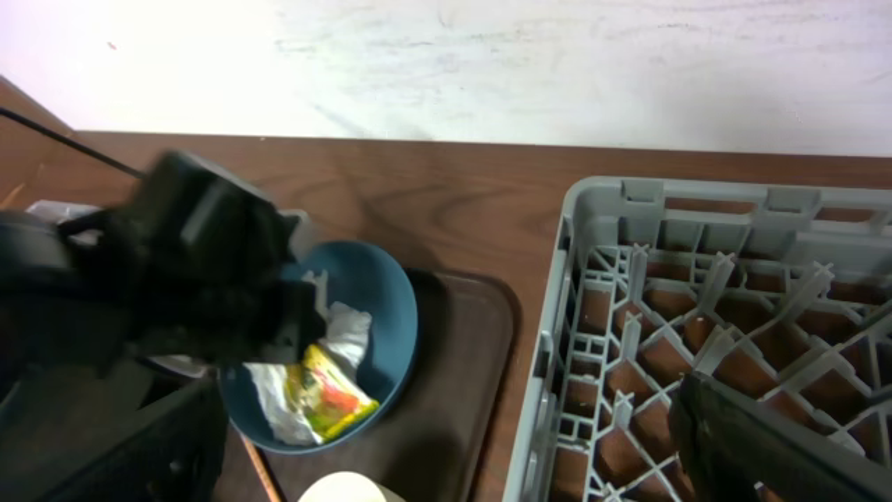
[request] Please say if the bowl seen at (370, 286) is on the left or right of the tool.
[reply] left
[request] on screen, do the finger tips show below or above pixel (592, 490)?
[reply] above
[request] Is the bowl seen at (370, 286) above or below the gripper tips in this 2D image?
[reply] above
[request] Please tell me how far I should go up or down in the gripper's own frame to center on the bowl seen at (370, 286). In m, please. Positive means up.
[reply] -0.157
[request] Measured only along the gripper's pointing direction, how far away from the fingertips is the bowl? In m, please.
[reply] 0.334
